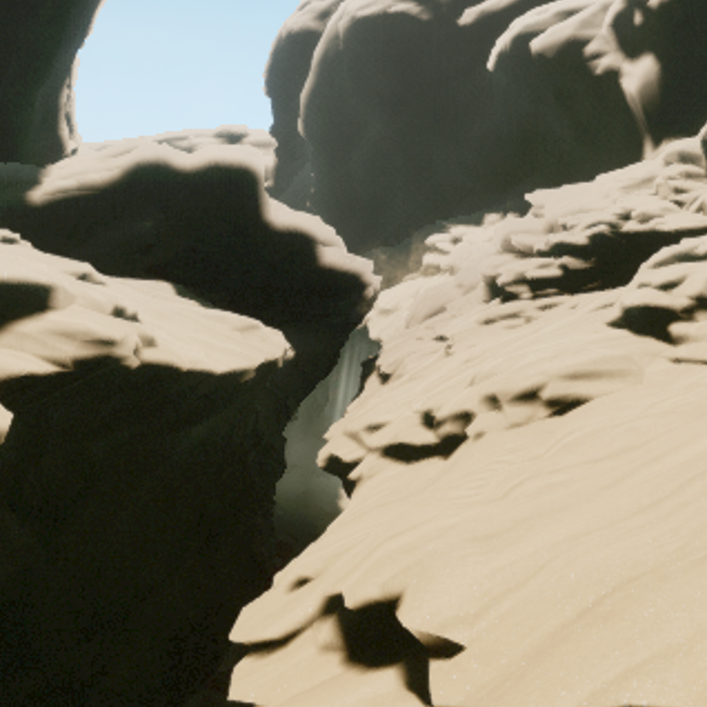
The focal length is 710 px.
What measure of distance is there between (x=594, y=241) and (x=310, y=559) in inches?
484

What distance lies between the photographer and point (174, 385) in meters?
12.7

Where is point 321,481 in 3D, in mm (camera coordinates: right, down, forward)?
(-1406, 6609, 38713)

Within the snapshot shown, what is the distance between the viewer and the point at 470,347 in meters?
16.1

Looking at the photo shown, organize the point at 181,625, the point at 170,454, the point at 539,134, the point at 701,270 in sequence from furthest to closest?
the point at 539,134, the point at 181,625, the point at 170,454, the point at 701,270

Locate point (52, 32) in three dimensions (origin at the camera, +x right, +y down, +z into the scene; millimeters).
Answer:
(-14176, -15612, 35744)

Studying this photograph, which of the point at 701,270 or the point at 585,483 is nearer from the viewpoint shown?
the point at 585,483

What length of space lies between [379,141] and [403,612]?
202ft

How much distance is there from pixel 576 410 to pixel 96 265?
16808 mm

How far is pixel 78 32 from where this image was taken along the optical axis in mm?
39653

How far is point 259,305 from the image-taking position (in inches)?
909

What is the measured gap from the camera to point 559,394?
11.0 metres

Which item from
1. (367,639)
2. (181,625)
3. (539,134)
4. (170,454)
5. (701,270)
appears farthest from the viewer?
(539,134)

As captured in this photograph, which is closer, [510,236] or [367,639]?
[367,639]

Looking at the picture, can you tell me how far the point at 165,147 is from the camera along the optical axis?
23321 millimetres

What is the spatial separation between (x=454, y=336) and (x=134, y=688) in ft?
33.3

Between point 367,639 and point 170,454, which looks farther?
point 170,454

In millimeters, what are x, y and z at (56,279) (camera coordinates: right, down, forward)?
(-4190, -1133, 10967)

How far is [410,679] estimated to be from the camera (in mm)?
5639

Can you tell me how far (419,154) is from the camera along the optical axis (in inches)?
2358

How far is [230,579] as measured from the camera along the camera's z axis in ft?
62.4

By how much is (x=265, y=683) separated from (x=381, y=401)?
868 cm

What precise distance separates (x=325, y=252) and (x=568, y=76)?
25082 mm
